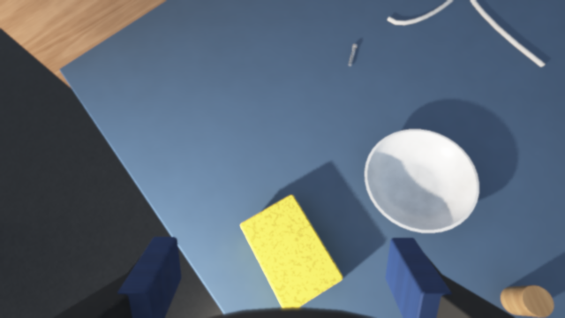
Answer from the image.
<question>How far away does the cylinder at (527, 300) sit from the point where this was shot? A rough figure will do.</question>
<answer>~32 cm</answer>
<question>I'm trying to figure out if the bowl at (421, 181) or the bolt at (352, 54) is closer to the camera. Which?</question>
<answer>The bowl</answer>
<question>Please estimate how far the bowl at (421, 181) lies from the cylinder at (527, 300). A rough figure will do.</question>
<answer>~16 cm</answer>
<question>I'd like the distance from the camera to the sponge at (290, 253). A rough figure will do.</question>
<answer>~37 cm</answer>
